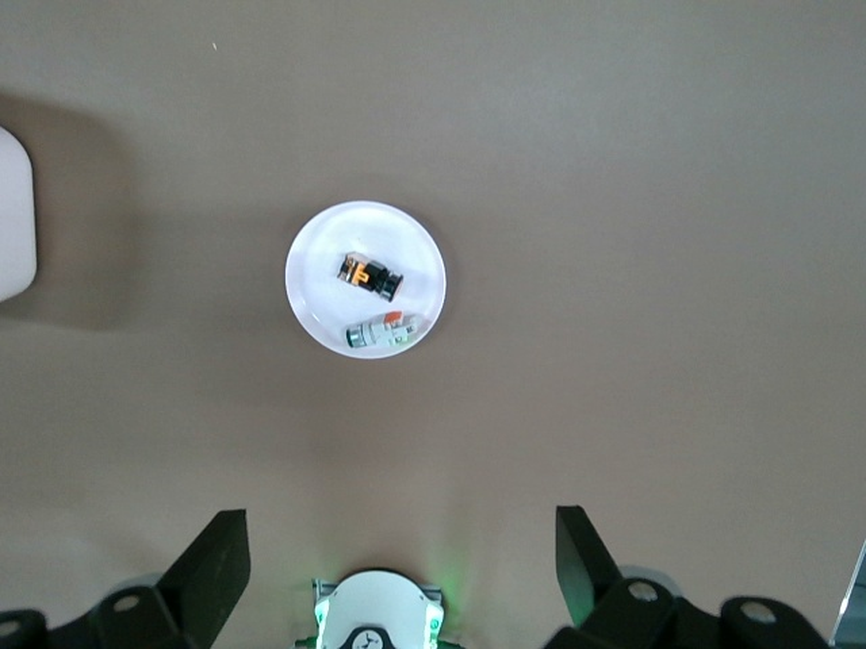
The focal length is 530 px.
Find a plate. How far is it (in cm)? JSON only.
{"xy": [371, 229], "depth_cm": 59.0}
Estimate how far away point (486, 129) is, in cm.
56.0
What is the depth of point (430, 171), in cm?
57.5
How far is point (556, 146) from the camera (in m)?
0.564
